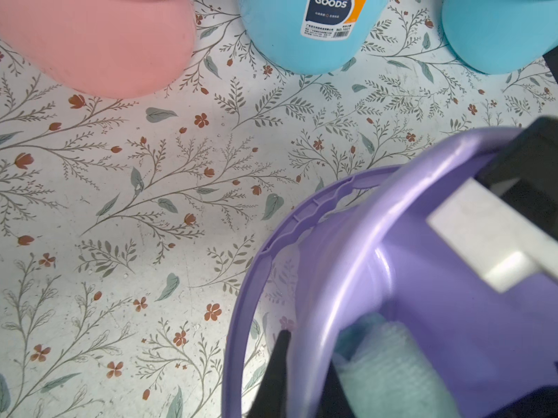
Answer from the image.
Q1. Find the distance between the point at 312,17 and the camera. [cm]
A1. Approximately 21.9 cm

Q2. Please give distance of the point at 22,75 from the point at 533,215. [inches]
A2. Approximately 16.5 in

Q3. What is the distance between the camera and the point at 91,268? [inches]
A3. Approximately 9.5 in

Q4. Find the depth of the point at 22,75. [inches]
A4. Approximately 10.6 in

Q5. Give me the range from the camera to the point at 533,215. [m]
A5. Approximately 0.061 m

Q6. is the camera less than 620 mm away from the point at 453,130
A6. Yes

